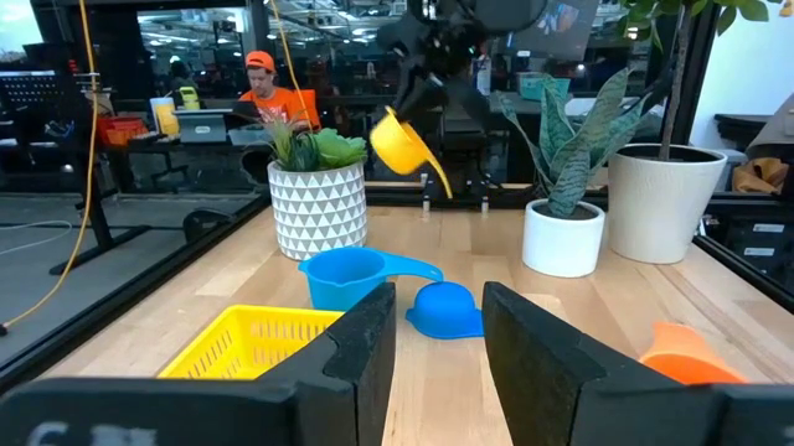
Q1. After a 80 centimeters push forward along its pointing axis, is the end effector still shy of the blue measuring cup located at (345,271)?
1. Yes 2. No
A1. 2. No

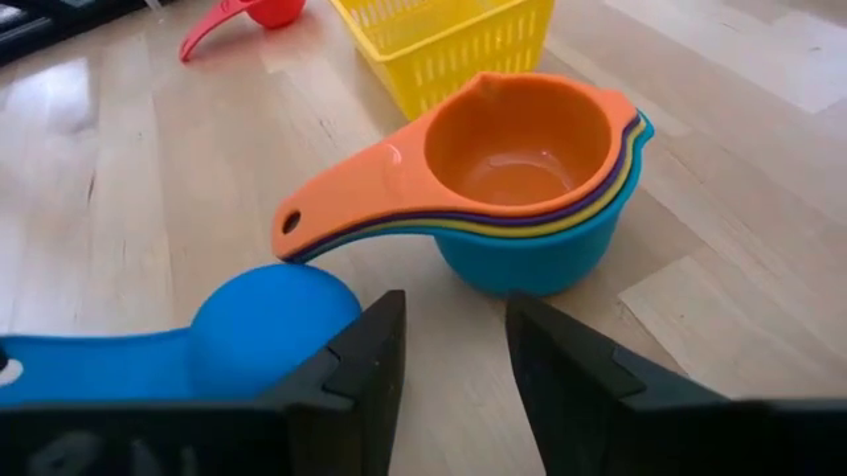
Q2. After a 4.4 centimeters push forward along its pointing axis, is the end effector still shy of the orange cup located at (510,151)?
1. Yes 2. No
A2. 1. Yes

